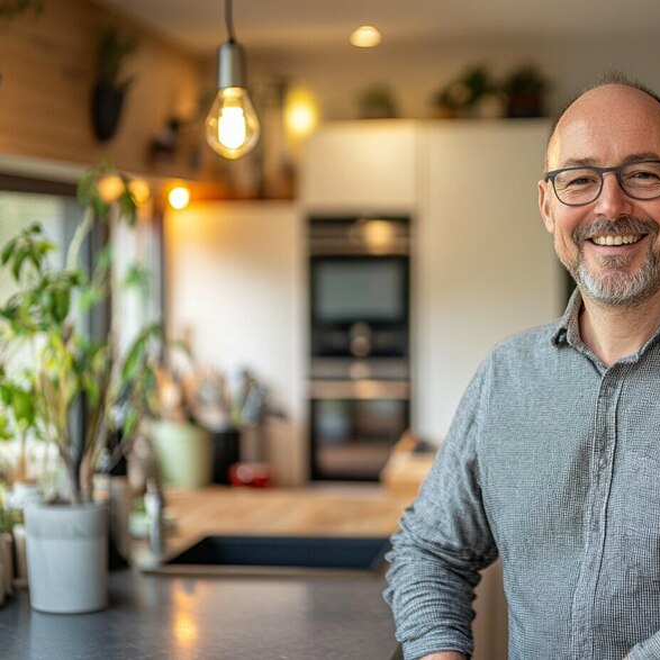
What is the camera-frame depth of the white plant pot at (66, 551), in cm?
243.8
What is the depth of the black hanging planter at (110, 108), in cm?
407.4
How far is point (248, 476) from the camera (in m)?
5.039
